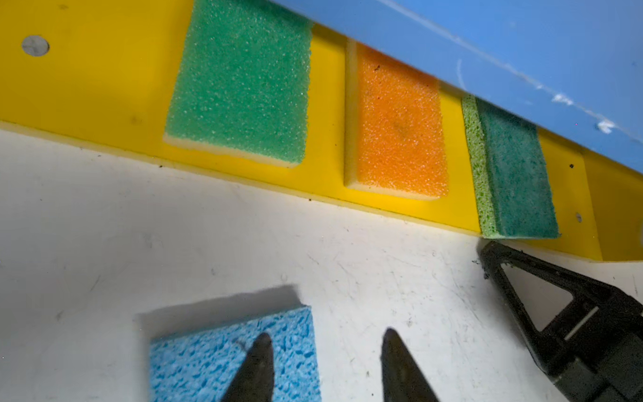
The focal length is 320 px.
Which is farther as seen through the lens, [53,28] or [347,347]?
[347,347]

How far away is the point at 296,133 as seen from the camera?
17.0 cm

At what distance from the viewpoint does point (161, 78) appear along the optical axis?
163 millimetres

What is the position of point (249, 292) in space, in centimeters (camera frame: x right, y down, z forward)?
(-3.8, 4.5, 17.8)

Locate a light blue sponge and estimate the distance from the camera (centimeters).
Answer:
(218, 375), 15.2 centimeters

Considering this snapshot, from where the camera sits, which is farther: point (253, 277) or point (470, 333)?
point (470, 333)

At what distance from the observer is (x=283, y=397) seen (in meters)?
0.163

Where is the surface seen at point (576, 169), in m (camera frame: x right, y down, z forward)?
(0.266, -0.032, 0.326)

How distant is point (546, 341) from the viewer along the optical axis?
8.39 inches

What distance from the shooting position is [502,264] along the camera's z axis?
0.247 m

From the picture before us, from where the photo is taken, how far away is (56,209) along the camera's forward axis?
14.7 cm

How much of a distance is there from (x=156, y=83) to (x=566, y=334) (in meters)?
0.283

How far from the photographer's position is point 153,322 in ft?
0.517

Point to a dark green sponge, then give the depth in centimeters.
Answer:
(512, 175), 24.8 centimeters

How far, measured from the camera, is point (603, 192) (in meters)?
0.319

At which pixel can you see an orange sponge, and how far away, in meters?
[399, 125], 0.203 meters

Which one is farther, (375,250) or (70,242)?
(375,250)

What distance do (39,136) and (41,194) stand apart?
2.5 centimetres

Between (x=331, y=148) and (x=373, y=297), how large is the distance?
9.3 centimetres

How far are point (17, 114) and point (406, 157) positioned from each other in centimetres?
19.7
